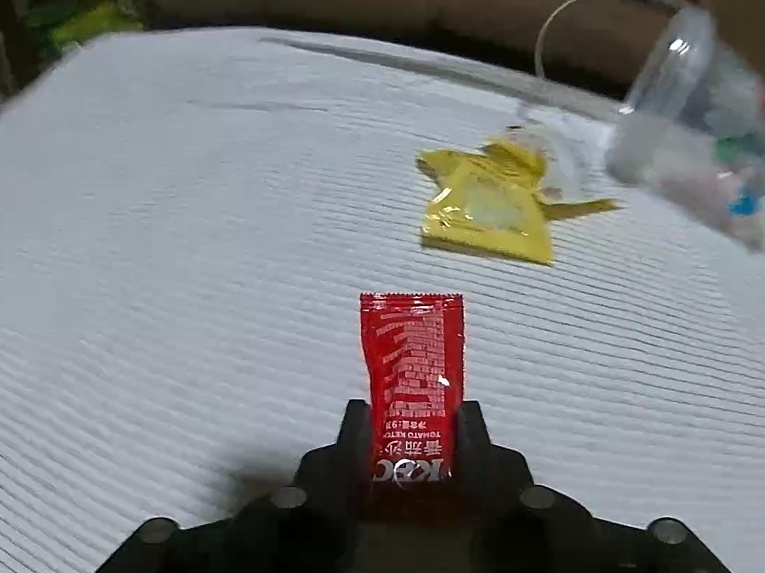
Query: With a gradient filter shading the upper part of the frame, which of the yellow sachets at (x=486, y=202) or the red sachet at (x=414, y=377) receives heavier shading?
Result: the yellow sachets
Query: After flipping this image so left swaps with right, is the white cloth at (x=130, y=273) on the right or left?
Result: right
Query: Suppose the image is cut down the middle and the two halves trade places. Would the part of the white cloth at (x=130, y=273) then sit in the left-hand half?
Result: no
